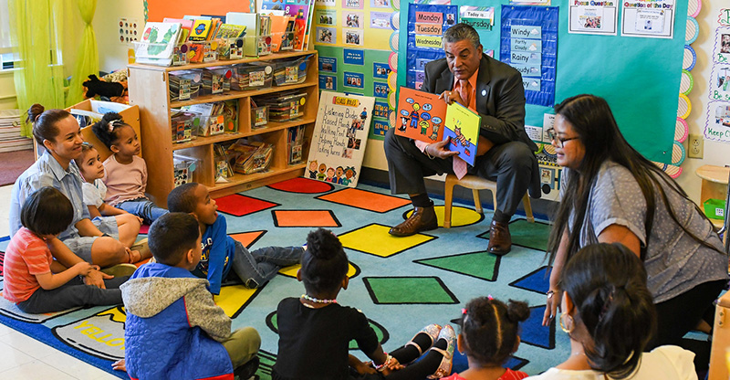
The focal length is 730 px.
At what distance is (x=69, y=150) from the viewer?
3.37 meters

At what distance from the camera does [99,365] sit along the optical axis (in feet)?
8.83

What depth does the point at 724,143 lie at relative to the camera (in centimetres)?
384

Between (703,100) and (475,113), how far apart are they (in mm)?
1219

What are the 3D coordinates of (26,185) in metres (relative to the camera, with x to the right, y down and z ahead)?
(-1.51, -0.02, 3.28)

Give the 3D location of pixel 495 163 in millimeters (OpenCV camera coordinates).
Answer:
(704, -146, 3967)

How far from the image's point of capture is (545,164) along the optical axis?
14.6ft

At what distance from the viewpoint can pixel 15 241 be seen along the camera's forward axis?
9.80 ft

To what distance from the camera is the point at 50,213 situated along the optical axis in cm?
291

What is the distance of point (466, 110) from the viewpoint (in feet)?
12.6

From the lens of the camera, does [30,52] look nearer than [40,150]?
No

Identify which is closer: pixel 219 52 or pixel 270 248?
pixel 270 248

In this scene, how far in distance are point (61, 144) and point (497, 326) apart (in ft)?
7.69

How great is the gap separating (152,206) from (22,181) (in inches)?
36.0

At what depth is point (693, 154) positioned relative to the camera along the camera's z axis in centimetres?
395

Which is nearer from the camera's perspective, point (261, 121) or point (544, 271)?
point (544, 271)

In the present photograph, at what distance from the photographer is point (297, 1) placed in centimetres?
528

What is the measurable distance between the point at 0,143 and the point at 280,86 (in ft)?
8.90

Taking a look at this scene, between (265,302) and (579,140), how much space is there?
1570mm

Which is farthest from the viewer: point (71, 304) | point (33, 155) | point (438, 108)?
point (33, 155)

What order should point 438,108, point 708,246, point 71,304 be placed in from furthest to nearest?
point 438,108 > point 71,304 > point 708,246

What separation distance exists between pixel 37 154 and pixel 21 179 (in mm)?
1145

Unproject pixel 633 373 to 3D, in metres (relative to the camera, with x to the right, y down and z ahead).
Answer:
(0.57, 0.39, 1.57)
